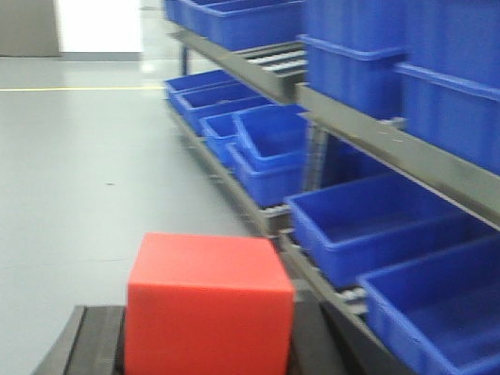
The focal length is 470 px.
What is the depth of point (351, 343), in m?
0.095
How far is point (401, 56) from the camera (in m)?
1.093
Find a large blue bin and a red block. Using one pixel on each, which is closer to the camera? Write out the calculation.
Large blue bin: at (360, 78), depth ≈ 112.9 cm
Red block: at (209, 305), depth ≈ 10.5 cm
Depths: 10.5 < 112.9
Closer: red block
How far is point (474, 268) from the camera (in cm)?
129.3
